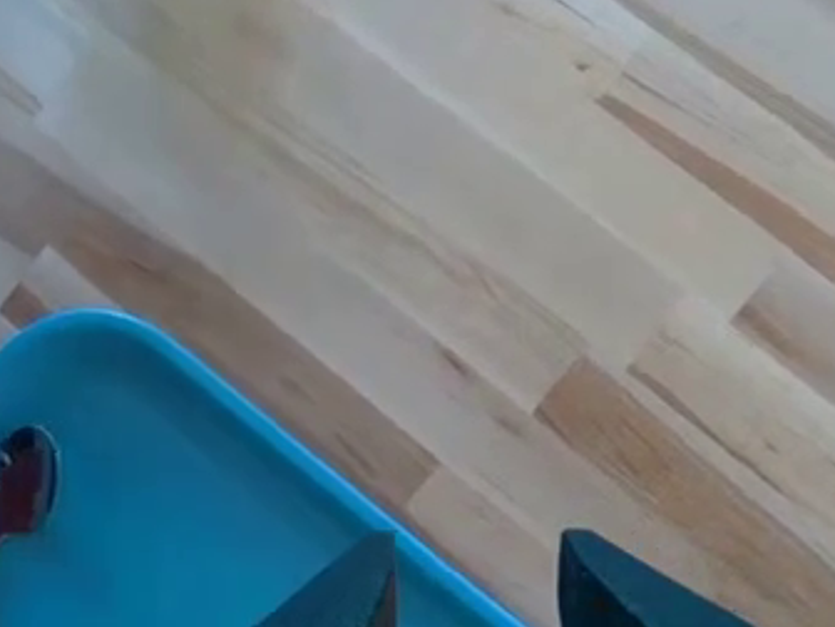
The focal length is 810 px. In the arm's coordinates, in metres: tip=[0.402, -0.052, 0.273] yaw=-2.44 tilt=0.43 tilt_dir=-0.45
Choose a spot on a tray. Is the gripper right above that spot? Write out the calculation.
Tray: pixel (205, 513)
Where the gripper would land: (539, 481)
Gap right in the picture: about -0.165 m
Gap up in the picture: about -0.019 m
Picture right, in the arm's axes = (cos(yaw), sin(yaw)) = (cos(-2.44), sin(-2.44)) = (-0.764, -0.645)
Picture up, in the arm's axes = (-sin(yaw), cos(yaw)) = (0.645, -0.764)
Move = gap right * picture right + gap up * picture up = -0.165 * (-0.764, -0.645) + (-0.019) * (0.645, -0.764) = (0.114, 0.121) m
Goal = tip + move = (0.402, -0.052) + (0.114, 0.121) = (0.516, 0.069) m
Length of the move = sqrt(0.114^2 + 0.121^2) = 0.166 m
Lined up (within 0.02 m)? 0.166 >= 0.02, so no
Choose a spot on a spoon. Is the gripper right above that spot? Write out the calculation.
Spoon: pixel (23, 473)
Where the gripper would land: (539, 481)
Gap right in the picture: about -0.252 m
Gap up in the picture: about 0.001 m
Picture right, in the arm's axes = (cos(yaw), sin(yaw)) = (cos(-2.44), sin(-2.44)) = (-0.764, -0.645)
Picture up, in the arm's axes = (-sin(yaw), cos(yaw)) = (0.645, -0.764)
Move = gap right * picture right + gap up * picture up = -0.252 * (-0.764, -0.645) + 0.001 * (0.645, -0.764) = (0.193, 0.162) m
Goal = tip + move = (0.402, -0.052) + (0.193, 0.162) = (0.595, 0.110) m
Length of the move = sqrt(0.193^2 + 0.162^2) = 0.252 m
Lined up (within 0.02 m)? 0.252 >= 0.02, so no
